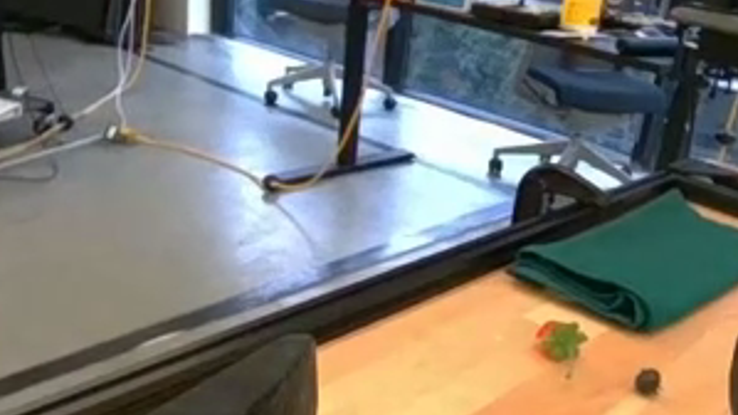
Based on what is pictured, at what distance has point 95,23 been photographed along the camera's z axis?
420.3cm

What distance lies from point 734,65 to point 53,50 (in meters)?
3.950

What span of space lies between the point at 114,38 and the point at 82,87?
1.728 ft

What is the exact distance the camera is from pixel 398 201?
2.982m

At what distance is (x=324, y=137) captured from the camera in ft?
11.599

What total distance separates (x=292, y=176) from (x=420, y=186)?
50.1 centimetres

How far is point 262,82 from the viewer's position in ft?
13.998

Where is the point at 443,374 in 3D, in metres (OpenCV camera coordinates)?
(0.043, 0.095, 0.449)

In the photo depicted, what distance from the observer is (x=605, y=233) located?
0.641m

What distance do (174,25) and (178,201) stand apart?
2.185 meters

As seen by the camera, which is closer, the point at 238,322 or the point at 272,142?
the point at 238,322

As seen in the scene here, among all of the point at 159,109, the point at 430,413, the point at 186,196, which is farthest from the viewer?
the point at 159,109

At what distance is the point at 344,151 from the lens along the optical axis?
3.251 m

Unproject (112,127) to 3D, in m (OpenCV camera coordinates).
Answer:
(-1.049, -0.326, 3.421)

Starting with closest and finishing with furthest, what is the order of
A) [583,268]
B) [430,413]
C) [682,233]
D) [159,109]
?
[430,413] → [583,268] → [682,233] → [159,109]

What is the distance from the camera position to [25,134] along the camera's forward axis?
10.579 feet

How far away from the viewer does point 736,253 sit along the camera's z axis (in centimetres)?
63.5

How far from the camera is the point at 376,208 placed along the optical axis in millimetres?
2882

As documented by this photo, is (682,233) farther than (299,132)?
No

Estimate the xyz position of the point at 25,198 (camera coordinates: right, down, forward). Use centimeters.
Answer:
(-110.5, -2.4, 270.3)

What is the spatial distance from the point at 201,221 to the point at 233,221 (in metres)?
0.101

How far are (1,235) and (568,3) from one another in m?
1.798

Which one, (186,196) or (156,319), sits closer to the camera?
(156,319)
